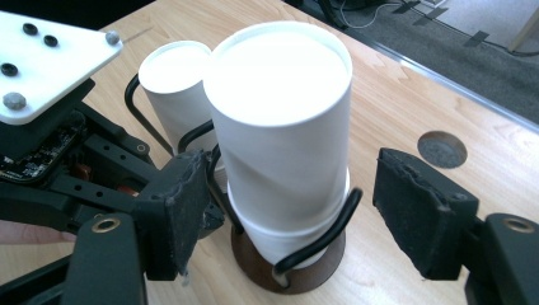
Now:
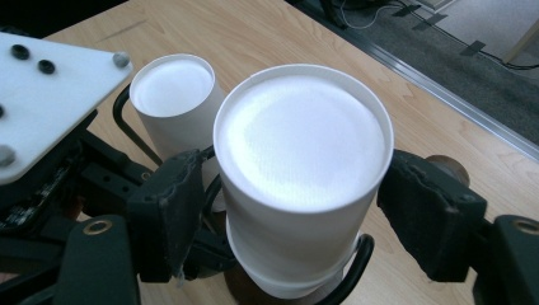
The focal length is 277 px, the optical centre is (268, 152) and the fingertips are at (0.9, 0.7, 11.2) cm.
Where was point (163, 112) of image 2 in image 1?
[167, 89]
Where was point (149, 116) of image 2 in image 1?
[154, 93]
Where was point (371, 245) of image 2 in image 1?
[359, 194]
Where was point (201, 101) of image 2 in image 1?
[200, 78]
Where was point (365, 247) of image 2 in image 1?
[353, 196]
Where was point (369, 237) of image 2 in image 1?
[357, 189]
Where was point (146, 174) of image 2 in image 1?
[141, 146]
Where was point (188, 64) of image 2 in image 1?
[190, 49]
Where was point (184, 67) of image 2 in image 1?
[186, 53]
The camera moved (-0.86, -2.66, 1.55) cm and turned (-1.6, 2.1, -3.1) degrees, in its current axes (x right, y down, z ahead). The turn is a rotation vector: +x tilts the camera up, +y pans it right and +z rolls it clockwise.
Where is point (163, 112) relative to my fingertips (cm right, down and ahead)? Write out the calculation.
Match in image 1: (167, 89)
Lens distortion: small
With the camera's turn undone = (167, 89) rotated by (1.6, -2.1, 3.1) degrees = (158, 74)
Disparity in y = 74 - 112 = -38 px
Pixels from centre = 74 - 152 = -78 px
Depth = (focal length * move down - pixels from centre * move ahead) / disparity = (277 * (-2.66) - (-78) * 1.55) / (-38) = (-736.82 - (-120.9)) / (-38) = -615.92 / (-38) = 16.2 cm
Right of the camera = (x - centre x) * depth / focal length = (163 - 268) * 16.2 / 277 = -6.1 cm
Down from the camera = (y - centre y) * depth / focal length = (112 - 152) * 16.2 / 277 = -2.3 cm
From the fingertips = (right, down, depth) - fingertips = (-6.1, -2.3, 16.2) - (0.9, 0.7, 11.2) = (-7.0, -3.0, 5.0) cm
If I closed now, would that point be between the fingertips? no
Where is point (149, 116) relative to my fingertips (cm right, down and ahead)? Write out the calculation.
Match in image 1: (154, 93)
Lens distortion: small
With the camera's turn undone = (154, 93) rotated by (1.6, -2.1, 3.1) degrees = (145, 77)
Disparity in y = 77 - 116 = -39 px
Pixels from centre = 77 - 152 = -75 px
Depth = (focal length * move down - pixels from centre * move ahead) / disparity = (277 * (-2.66) - (-75) * 1.55) / (-39) = (-736.82 - (-116.25)) / (-39) = -620.57 / (-39) = 15.9 cm
Right of the camera = (x - centre x) * depth / focal length = (149 - 268) * 15.9 / 277 = -6.8 cm
Down from the camera = (y - centre y) * depth / focal length = (116 - 152) * 15.9 / 277 = -2.1 cm
From the fingertips = (right, down, depth) - fingertips = (-6.8, -2.1, 15.9) - (0.9, 0.7, 11.2) = (-7.7, -2.8, 4.7) cm
If I closed now, would that point be between the fingertips? no
